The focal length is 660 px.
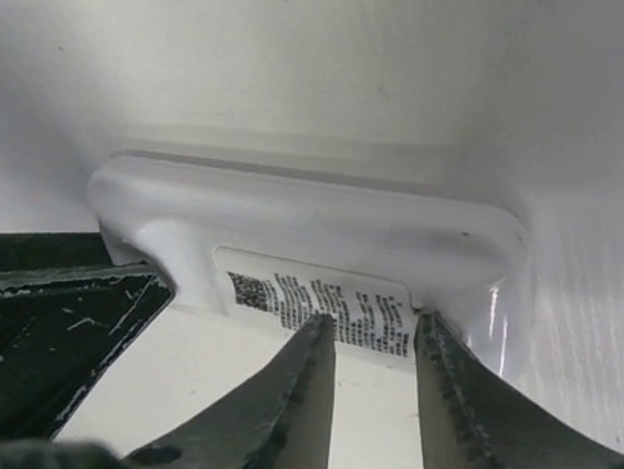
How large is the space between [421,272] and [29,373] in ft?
0.333

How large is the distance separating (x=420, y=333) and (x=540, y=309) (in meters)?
0.041

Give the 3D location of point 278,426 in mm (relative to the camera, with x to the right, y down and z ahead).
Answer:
(-4, 24, 84)

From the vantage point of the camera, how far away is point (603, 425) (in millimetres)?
164

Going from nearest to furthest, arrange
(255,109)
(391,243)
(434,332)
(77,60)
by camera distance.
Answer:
1. (434,332)
2. (391,243)
3. (255,109)
4. (77,60)

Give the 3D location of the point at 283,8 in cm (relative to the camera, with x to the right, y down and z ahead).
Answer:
(-0.6, -5.0, 14.7)

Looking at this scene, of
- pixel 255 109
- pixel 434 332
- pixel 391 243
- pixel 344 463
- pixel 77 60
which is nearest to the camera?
pixel 434 332

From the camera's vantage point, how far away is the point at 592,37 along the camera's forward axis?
115mm

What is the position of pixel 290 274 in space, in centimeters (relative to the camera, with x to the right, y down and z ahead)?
(-0.5, 1.0, 16.2)

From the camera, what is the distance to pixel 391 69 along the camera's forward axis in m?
0.141

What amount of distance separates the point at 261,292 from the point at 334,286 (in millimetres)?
24

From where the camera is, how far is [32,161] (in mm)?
231

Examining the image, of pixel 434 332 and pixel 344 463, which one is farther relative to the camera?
pixel 344 463

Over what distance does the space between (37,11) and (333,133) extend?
93mm

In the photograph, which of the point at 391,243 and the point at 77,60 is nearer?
the point at 391,243

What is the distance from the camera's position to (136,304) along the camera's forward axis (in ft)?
0.608

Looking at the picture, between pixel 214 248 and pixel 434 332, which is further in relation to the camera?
pixel 214 248

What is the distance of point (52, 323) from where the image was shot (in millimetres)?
172

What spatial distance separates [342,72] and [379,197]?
29mm

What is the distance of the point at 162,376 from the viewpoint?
0.269 metres

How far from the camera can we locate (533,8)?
11.8 centimetres

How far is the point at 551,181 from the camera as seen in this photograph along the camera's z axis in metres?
0.135

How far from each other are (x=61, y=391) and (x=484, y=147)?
0.405 ft
